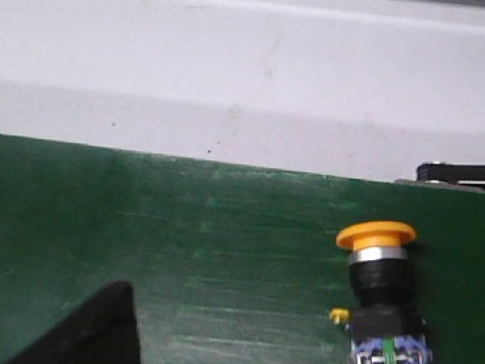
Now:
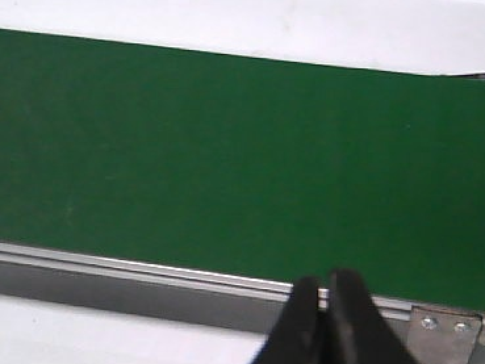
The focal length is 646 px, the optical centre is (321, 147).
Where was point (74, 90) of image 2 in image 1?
[19, 211]
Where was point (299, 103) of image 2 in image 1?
[272, 226]
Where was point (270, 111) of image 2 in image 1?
[239, 237]
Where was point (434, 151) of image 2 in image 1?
[426, 293]
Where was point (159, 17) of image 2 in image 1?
[126, 61]
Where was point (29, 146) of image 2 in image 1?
out of view
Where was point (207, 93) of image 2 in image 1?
[168, 214]
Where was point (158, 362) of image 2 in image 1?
out of view
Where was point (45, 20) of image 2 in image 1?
out of view
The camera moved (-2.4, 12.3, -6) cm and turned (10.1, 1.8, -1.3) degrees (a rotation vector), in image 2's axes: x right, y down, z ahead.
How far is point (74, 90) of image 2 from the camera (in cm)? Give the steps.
In image 1: (19, 211)
Lens distortion: small
Corrected for the turn = (19, 211) rotated by (-10.1, -1.8, 1.3) degrees = (-20, 324)
Disparity in y = 324 - 90 = 234 px
Pixels from centre = 324 - 147 = 177 px
Depth = (focal length × move down - pixels from centre × move ahead) / disparity = (646 × 12.3 - 177 × (-6)) / 234 = (7945.8 - (-1062)) / 234 = 9007.8 / 234 = 38.5 cm
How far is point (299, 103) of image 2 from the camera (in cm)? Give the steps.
In image 1: (272, 226)
Lens distortion: small
Corrected for the turn = (272, 226) rotated by (-10.1, -1.8, 1.3) degrees = (246, 344)
Disparity in y = 344 - 103 = 241 px
Pixels from centre = 344 - 147 = 197 px
Depth = (focal length × move down - pixels from centre × move ahead) / disparity = (646 × 12.3 - 197 × (-6)) / 241 = (7945.8 - (-1182)) / 241 = 9127.8 / 241 = 37.9 cm
